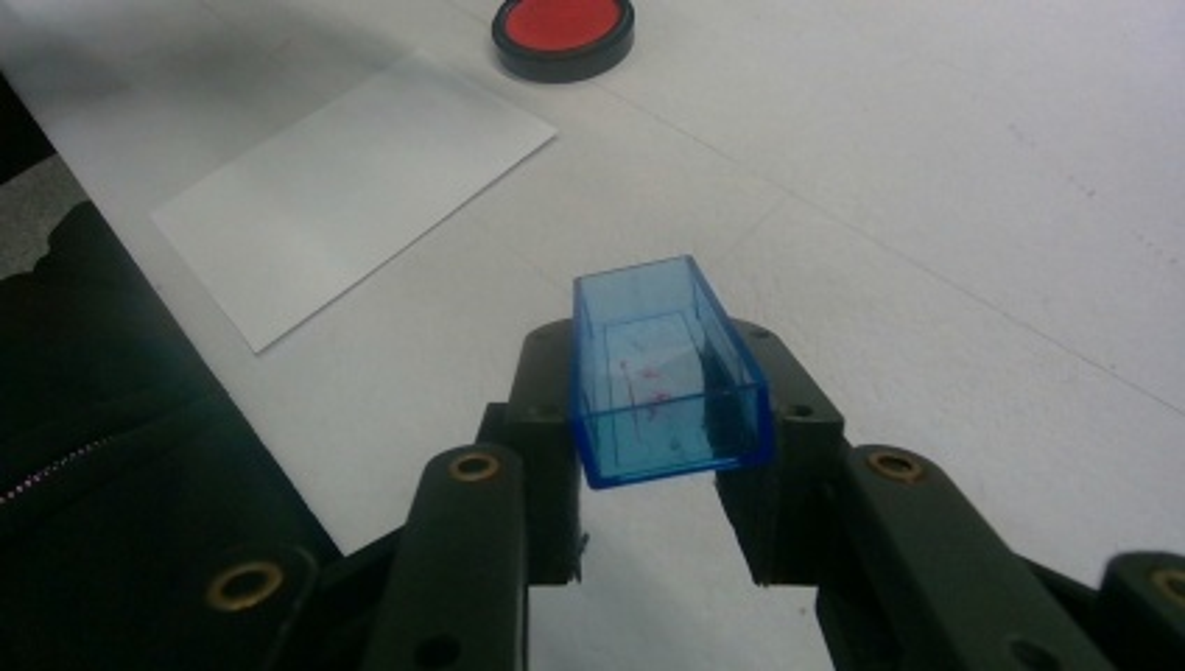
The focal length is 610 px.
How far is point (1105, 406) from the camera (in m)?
0.179
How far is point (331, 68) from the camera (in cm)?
30.5
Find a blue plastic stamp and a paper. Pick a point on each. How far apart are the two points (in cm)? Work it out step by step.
Blue plastic stamp: pixel (669, 415), depth ~ 7.6 cm
Paper: pixel (286, 227), depth ~ 24.9 cm
Gap across the image ~ 14.5 cm
Depth gap = 24.9 - 7.6 = 17.3 cm
Distance = sqrt(gap across the image**2 + depth gap**2) = sqrt(14.5**2 + 17.3**2) = 22.6 cm
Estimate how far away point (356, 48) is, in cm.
31.3
